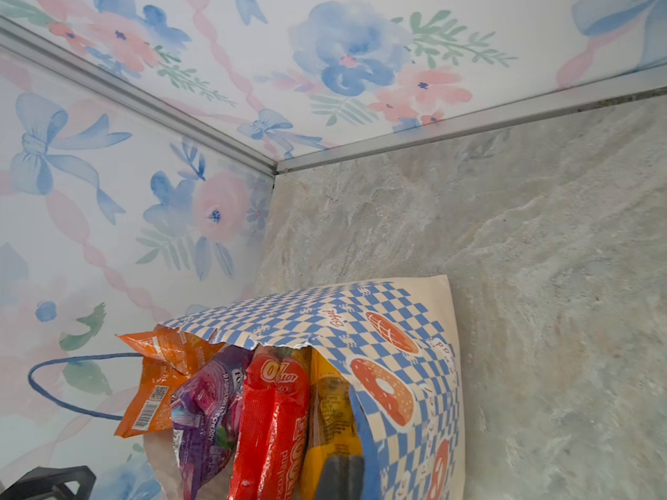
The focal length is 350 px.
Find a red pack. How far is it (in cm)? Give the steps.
Pixel: (276, 383)
Edge pixels: (237, 447), (302, 458)
Apparent span = sqrt((302 - 237)^2 + (458 - 447)^2) = 66 px
Actual span ≈ 4.0 cm
Depth = focal length * actual span / apparent span = 350 * 4.0 / 66 = 21.2 cm
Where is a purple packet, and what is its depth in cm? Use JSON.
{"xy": [203, 400], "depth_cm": 25.2}
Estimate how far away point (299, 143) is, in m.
0.706
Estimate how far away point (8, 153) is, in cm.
52.7
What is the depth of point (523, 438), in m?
0.354
